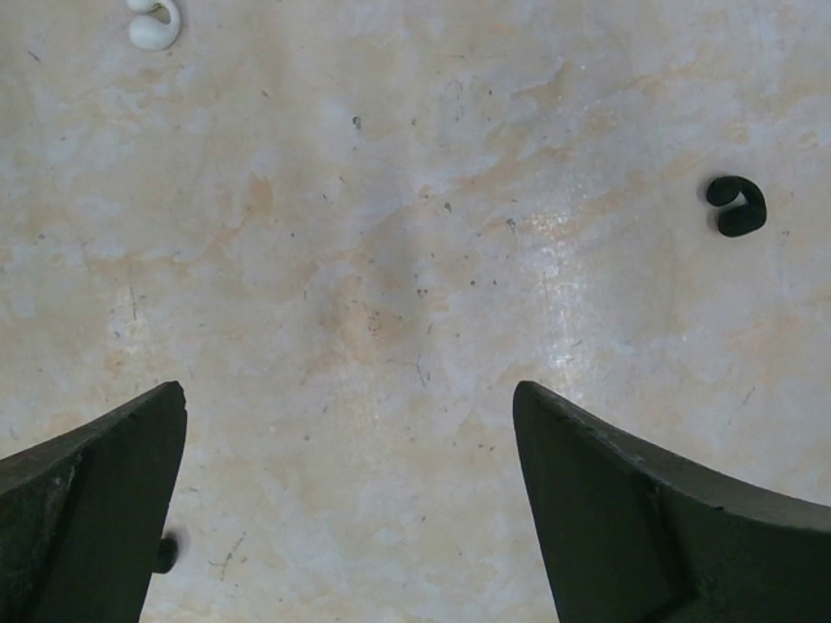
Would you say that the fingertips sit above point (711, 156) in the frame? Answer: no
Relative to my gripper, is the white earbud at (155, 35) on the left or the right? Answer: left
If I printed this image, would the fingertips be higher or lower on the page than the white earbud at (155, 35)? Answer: lower
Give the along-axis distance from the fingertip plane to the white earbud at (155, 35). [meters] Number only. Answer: 0.174
